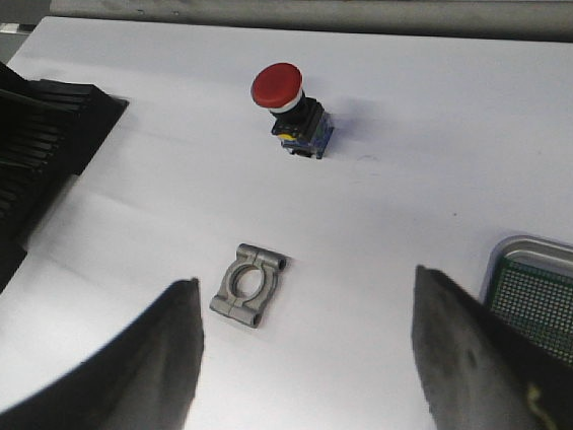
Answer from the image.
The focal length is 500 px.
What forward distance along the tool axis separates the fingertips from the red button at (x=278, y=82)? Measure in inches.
9.8 inches
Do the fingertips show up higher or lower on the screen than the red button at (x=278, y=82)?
Lower
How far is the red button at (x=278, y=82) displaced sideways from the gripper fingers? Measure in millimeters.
Left: 18 millimeters
